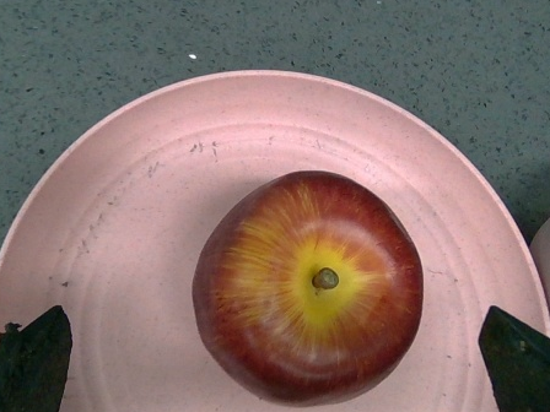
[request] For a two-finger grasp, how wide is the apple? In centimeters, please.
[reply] 7.5 cm
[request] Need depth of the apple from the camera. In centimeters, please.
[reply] 15.1 cm
